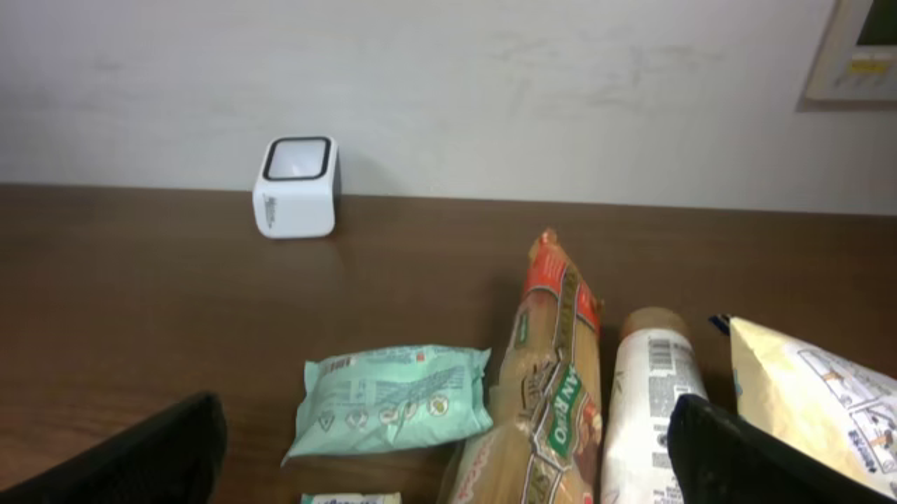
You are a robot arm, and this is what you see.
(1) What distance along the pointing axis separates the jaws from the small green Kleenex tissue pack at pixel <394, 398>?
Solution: 14.3 cm
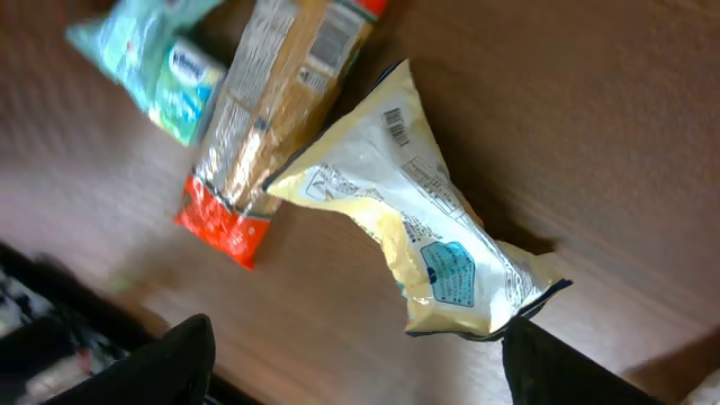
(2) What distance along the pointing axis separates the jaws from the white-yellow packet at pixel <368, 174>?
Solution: 14.8 cm
